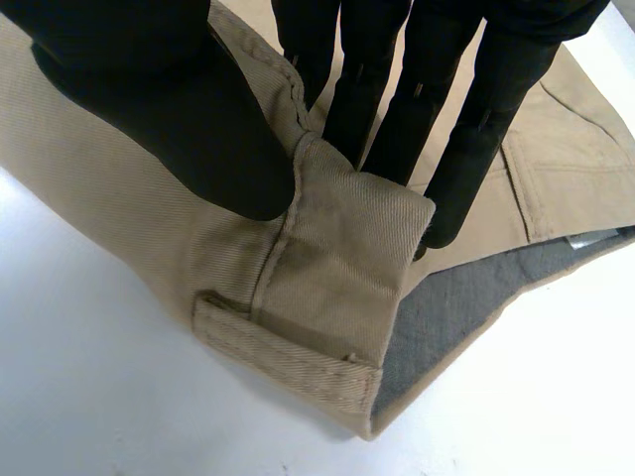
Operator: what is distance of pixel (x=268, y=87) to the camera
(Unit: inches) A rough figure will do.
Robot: About 5 in from the camera.
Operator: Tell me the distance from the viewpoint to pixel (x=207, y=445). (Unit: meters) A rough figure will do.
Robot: That's 0.12 m.
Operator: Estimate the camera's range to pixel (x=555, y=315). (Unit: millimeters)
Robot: Somewhere near 204 mm.
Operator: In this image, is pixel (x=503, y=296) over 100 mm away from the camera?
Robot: Yep.
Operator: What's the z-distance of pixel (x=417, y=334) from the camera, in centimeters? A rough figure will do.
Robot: That's 17 cm.
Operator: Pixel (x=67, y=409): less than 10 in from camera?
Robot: Yep.
